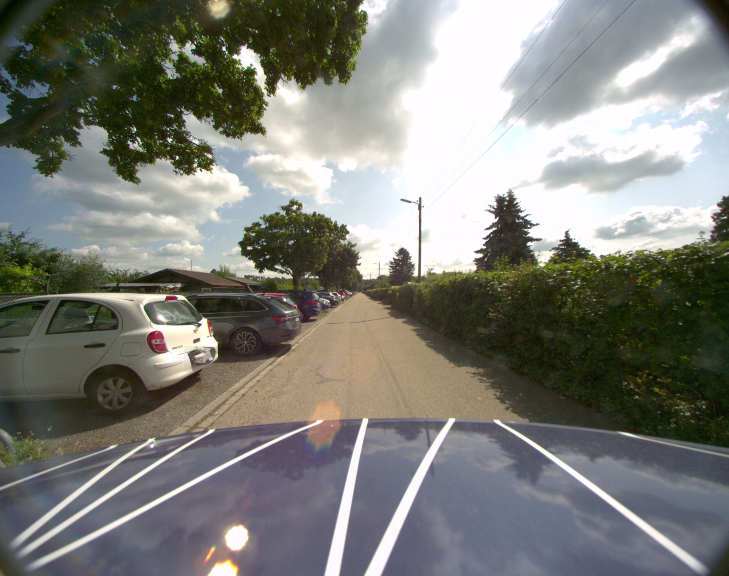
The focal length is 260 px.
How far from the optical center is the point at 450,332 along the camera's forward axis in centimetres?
822

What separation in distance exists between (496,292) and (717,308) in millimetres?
3653

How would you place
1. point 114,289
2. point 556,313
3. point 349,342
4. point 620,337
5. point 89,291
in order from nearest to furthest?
point 620,337, point 556,313, point 349,342, point 89,291, point 114,289

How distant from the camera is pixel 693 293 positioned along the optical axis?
93.0 inches

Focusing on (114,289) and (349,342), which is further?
(114,289)

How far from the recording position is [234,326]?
5908 mm

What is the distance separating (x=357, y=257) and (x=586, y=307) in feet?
86.6

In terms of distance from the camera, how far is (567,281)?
378 cm

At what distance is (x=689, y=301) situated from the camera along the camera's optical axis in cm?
240

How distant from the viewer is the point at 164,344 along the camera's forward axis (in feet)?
11.5

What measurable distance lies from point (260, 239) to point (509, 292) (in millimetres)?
12301

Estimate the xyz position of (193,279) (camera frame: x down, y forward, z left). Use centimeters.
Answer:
(-75, 1769, 1190)

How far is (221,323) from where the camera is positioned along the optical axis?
5.88 metres

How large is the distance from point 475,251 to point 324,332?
24.5 metres

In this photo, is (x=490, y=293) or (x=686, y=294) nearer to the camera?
(x=686, y=294)

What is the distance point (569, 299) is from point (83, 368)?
20.7 ft

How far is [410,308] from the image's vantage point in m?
14.7

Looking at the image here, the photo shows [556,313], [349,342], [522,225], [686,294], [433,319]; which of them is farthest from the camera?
[522,225]

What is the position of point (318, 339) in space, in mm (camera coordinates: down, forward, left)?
(1676, 8799, 1627)

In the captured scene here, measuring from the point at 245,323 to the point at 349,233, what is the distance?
11.1m

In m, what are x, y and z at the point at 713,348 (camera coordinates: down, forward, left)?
(0.48, 2.15, -2.92)

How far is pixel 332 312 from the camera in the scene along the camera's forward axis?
60.4 feet

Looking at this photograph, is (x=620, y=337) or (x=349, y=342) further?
(x=349, y=342)
